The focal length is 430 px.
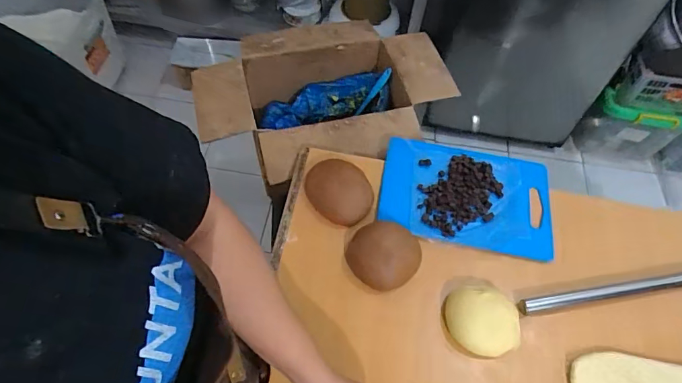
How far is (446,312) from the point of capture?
2.046 ft

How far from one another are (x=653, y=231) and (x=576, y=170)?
989mm

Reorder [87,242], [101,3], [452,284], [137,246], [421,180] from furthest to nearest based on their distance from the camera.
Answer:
1. [101,3]
2. [421,180]
3. [452,284]
4. [137,246]
5. [87,242]

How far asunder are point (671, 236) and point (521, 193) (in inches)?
10.08

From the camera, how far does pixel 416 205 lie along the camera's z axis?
72.7 cm

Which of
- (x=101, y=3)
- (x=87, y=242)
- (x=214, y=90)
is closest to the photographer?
(x=87, y=242)

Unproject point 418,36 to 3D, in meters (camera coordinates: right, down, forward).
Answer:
(0.177, -0.356, 0.993)

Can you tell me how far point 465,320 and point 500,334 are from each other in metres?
0.05

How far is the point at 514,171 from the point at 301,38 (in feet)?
1.72

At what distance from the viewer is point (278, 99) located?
101.8cm

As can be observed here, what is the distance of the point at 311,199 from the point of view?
721 millimetres

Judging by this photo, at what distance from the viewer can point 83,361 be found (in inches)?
8.62

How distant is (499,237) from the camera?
707mm

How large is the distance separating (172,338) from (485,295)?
0.49m

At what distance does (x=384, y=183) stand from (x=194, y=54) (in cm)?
125.4

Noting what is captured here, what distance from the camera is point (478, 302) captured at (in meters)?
0.62

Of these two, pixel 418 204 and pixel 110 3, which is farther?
pixel 110 3

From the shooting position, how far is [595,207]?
2.473 ft

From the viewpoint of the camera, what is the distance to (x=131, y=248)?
249 mm

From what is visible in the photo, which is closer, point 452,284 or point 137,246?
point 137,246

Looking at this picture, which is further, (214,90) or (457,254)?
(214,90)

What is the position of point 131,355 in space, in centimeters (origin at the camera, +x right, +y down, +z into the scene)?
(-11.5, 9.0, 23.8)

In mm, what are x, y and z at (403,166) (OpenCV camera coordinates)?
(111, -43, 764)
